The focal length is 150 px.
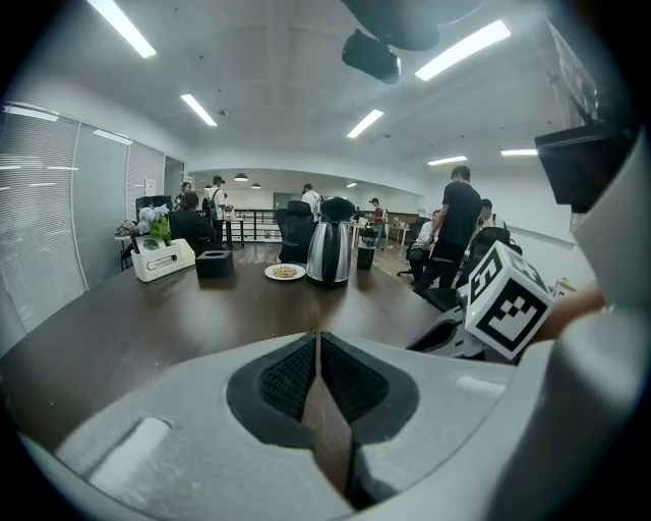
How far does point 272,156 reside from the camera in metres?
3.61

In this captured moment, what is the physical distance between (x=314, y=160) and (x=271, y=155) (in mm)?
1213

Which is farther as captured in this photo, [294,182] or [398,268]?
[294,182]

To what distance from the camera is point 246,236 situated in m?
4.32

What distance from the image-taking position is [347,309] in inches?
15.24

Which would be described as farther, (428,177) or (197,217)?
(428,177)

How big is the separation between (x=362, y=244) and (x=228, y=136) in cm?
483.0

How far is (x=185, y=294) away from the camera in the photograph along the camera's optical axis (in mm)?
360

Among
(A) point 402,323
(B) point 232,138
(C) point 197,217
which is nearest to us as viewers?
(A) point 402,323

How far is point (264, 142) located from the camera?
3420 mm

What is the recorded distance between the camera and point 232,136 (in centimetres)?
313.3

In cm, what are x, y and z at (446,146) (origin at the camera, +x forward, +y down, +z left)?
(308.8, -322.7, -357.3)

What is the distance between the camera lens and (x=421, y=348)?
0.622ft

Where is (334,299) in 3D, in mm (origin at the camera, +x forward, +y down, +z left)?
(435, 120, -37)

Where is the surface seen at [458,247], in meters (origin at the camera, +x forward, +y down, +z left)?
(1.260, -0.107, -1.393)

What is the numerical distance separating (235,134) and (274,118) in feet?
3.68

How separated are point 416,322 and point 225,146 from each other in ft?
16.84

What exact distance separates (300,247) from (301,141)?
356.5cm

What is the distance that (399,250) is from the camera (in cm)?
520.6

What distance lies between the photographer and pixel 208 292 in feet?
1.28

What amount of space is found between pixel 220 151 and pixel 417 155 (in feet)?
19.92

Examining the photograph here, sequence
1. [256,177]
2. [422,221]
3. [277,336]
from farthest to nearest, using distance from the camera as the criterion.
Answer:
[256,177] > [422,221] > [277,336]

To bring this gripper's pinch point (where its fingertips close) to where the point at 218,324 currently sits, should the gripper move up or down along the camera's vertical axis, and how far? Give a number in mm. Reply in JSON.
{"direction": "down", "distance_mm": 90}

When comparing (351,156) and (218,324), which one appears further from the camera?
(351,156)

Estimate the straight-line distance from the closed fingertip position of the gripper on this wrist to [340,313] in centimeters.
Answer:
27.6

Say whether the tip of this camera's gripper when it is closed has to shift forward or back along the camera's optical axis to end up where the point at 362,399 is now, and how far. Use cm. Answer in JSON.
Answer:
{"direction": "back", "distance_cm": 4.9}

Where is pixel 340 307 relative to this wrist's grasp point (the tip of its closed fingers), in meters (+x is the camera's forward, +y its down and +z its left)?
(0.285, 0.078, -0.042)
